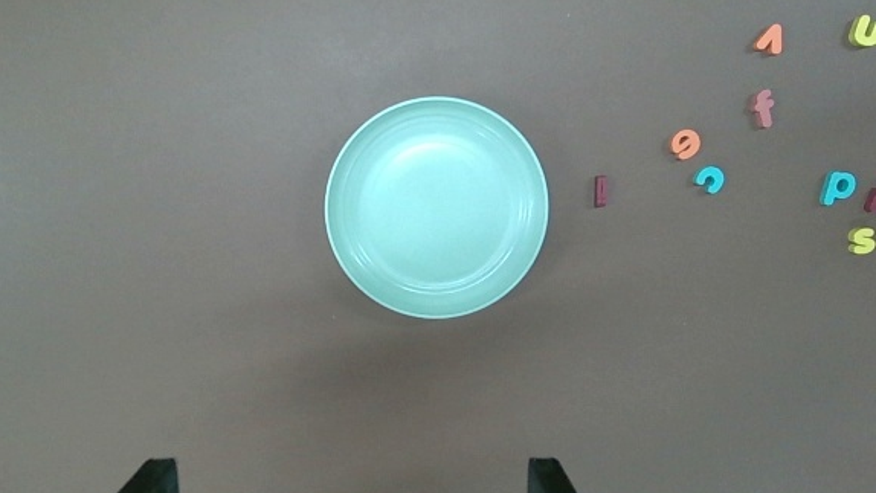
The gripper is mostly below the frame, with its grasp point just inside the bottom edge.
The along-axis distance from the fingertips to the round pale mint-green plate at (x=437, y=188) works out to 38.4 centimeters.
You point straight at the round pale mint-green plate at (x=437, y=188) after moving 5.0 centimeters to the right and 8.3 centimeters up.
